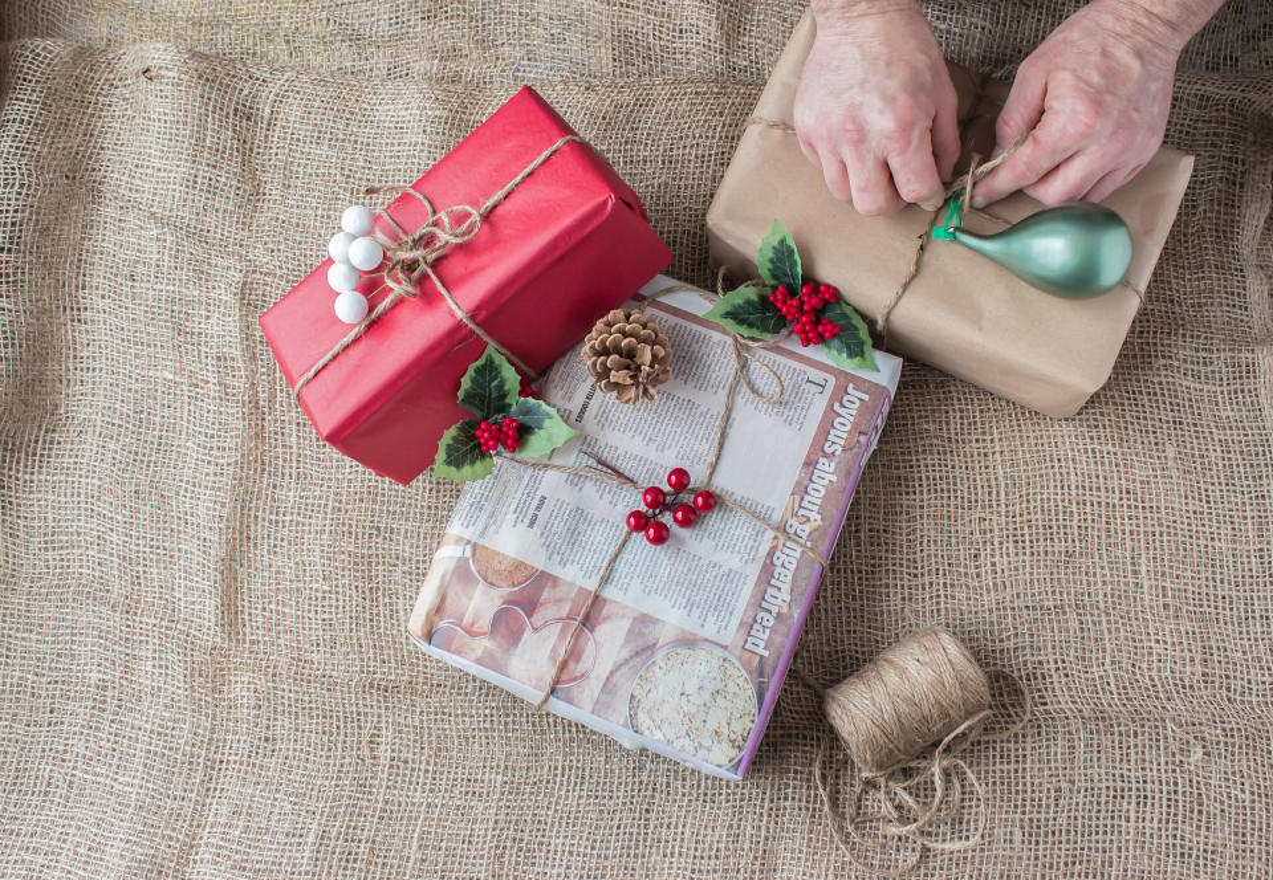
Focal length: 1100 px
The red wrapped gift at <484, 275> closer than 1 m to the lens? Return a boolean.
True
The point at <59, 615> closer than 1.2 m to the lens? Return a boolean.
True
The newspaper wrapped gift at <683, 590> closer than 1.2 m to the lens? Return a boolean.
True
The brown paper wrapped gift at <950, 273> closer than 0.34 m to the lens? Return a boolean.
False
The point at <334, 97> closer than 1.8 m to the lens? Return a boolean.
True
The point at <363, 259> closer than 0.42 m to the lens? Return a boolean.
False
